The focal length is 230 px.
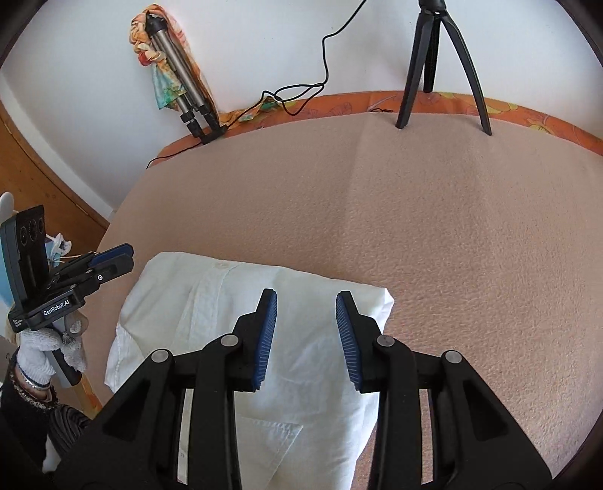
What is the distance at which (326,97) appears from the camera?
0.35 meters

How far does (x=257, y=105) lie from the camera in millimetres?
385

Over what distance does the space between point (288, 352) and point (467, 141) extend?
286 mm

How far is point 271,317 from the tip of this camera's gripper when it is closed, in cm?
2.9

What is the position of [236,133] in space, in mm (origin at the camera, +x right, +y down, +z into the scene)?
(-121, -192, 384)

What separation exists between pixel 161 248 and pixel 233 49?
35.8 centimetres

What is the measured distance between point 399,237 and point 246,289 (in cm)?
12.7

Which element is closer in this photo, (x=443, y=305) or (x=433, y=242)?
(x=443, y=305)

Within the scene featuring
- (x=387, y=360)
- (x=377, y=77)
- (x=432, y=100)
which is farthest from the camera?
(x=377, y=77)

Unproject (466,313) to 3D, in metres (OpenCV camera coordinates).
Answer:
(0.118, 0.054, 0.131)

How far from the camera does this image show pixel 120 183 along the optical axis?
90.1cm

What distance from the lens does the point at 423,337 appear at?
0.444 feet

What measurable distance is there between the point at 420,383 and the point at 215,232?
0.810ft

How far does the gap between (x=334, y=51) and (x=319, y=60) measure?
3.1cm

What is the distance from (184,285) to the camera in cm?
18.5

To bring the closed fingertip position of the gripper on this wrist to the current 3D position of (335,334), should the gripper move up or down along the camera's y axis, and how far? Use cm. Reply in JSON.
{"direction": "down", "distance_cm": 2.4}

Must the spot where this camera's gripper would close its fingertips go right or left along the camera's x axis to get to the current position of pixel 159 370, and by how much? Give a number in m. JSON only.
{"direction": "left", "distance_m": 0.049}

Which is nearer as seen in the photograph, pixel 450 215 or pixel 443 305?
pixel 443 305

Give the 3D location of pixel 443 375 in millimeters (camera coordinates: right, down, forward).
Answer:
(49, 48, 60)

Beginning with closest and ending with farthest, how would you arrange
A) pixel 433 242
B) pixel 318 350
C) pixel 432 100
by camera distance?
1. pixel 318 350
2. pixel 433 242
3. pixel 432 100

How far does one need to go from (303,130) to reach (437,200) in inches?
8.20

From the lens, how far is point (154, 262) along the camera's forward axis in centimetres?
22.4

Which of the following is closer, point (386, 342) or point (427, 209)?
point (386, 342)

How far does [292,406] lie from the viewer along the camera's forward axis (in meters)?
0.11

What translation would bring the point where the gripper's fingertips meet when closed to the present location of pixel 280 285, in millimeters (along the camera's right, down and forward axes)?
(-17, -3, 35)

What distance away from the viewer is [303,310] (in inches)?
6.04

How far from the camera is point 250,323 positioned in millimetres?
90
